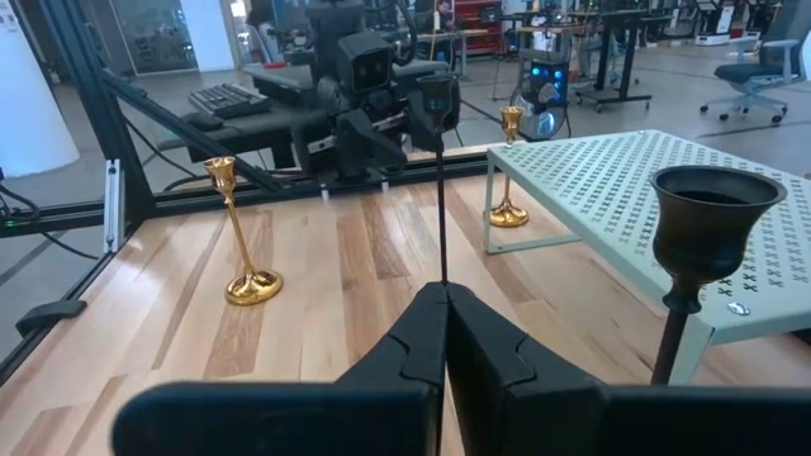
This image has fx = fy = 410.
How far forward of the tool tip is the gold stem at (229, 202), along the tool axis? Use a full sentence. To be level with the gold stem at (229, 202), the gripper must still advance 325 mm.
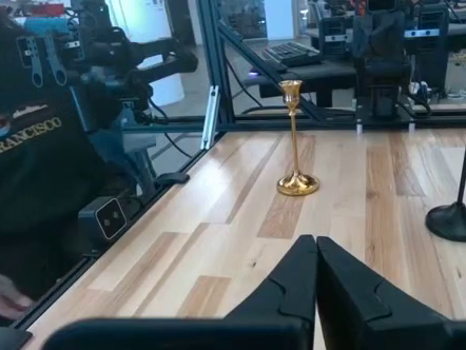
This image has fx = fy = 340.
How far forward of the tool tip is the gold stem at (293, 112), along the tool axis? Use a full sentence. To be level with the gold stem at (293, 112), the gripper must still advance 394 mm.
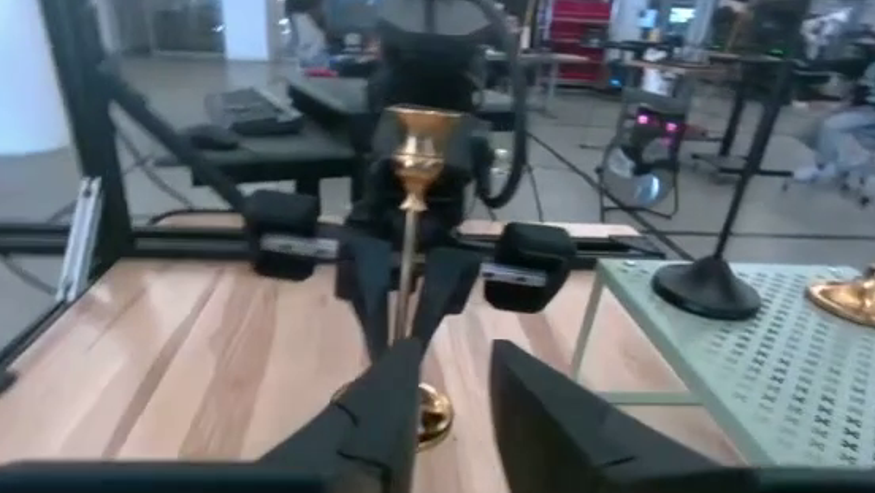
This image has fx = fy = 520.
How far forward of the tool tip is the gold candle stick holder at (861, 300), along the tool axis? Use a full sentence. To be level with the gold candle stick holder at (861, 300), the gripper must still advance 219 mm.
